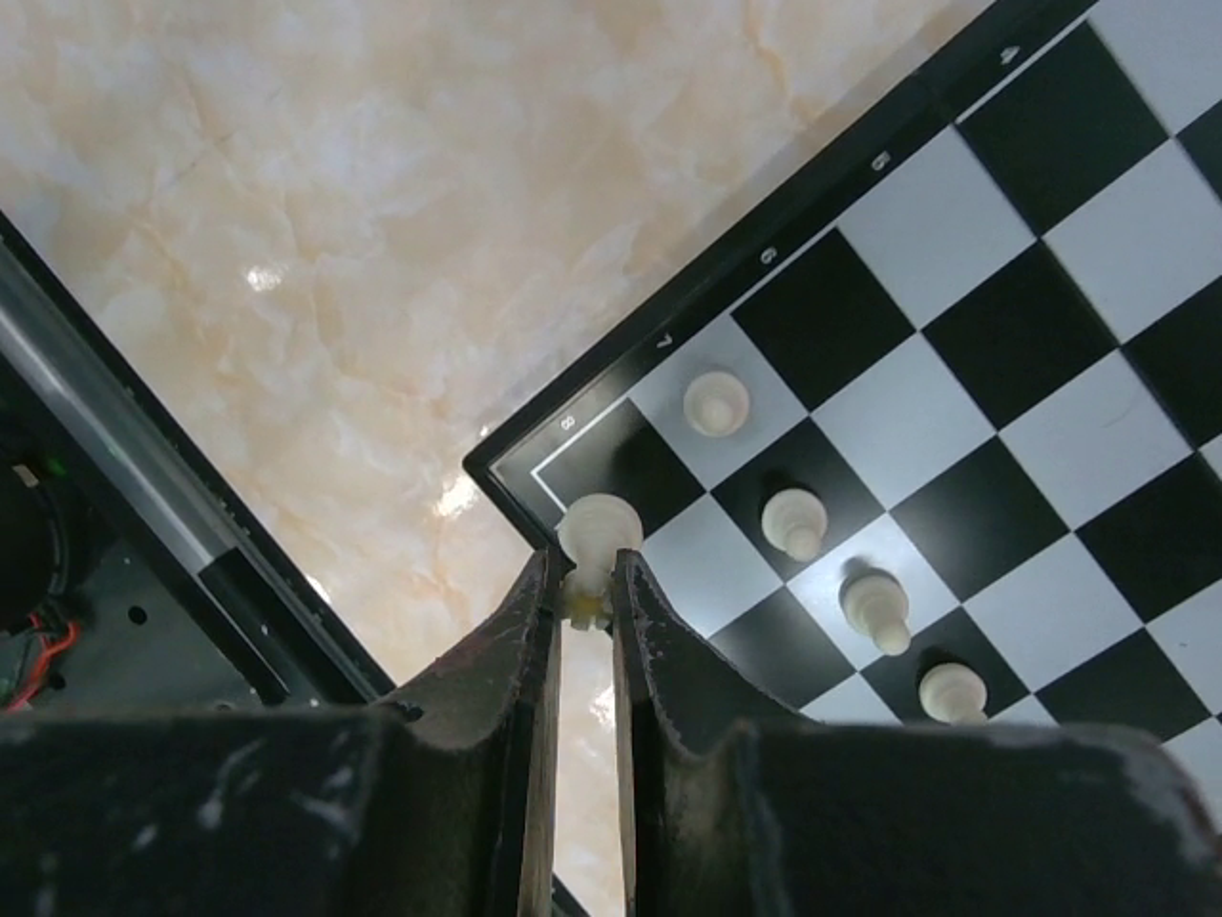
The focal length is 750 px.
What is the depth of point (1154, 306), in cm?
16.8
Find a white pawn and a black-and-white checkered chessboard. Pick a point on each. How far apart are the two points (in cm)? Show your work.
White pawn: at (951, 688), depth ≈ 19.1 cm
Black-and-white checkered chessboard: at (978, 358), depth ≈ 17.6 cm
Offset in the image plane ≈ 8.3 cm
Depth offset = 19.1 − 17.6 = 1.5 cm
Distance = √(offset in the image plane² + depth offset²) = √(8.3² + 1.5²) = 8.4 cm
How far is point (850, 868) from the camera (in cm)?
3.0
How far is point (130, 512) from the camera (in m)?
0.227
